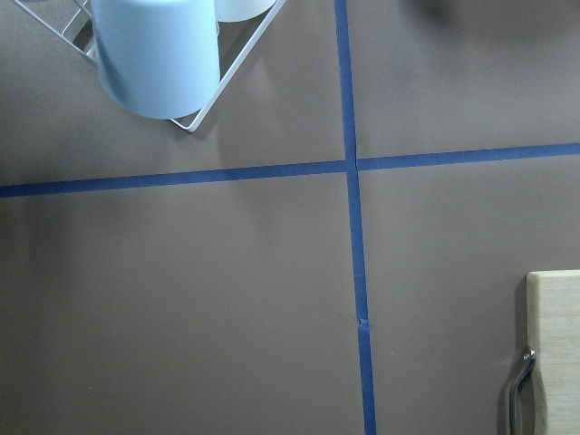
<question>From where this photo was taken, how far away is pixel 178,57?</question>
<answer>The camera is 231 mm from pixel 178,57.</answer>
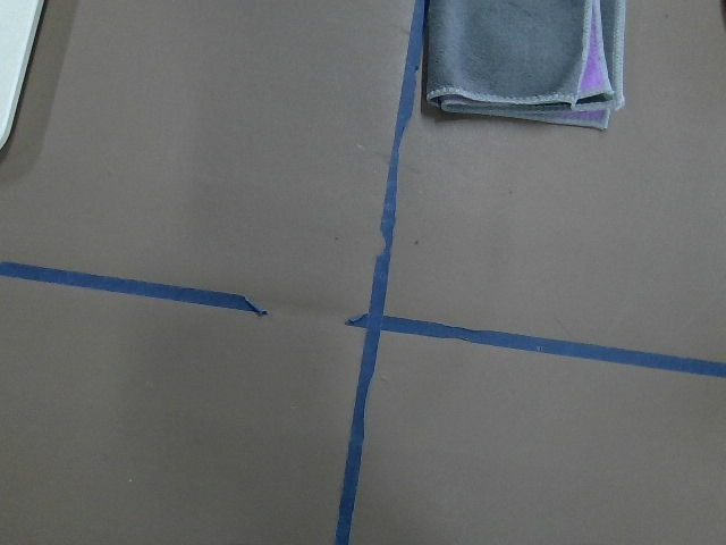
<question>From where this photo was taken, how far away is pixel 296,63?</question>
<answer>The camera is 367 mm from pixel 296,63.</answer>
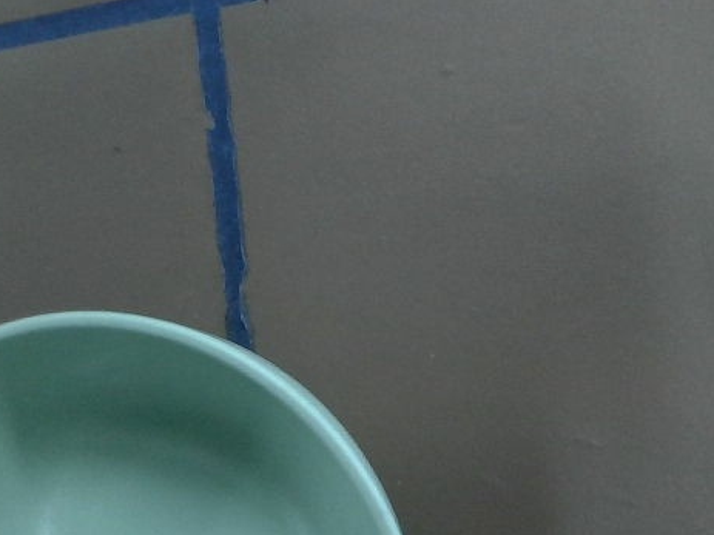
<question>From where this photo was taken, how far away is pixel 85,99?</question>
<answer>The camera is 254 mm from pixel 85,99.</answer>
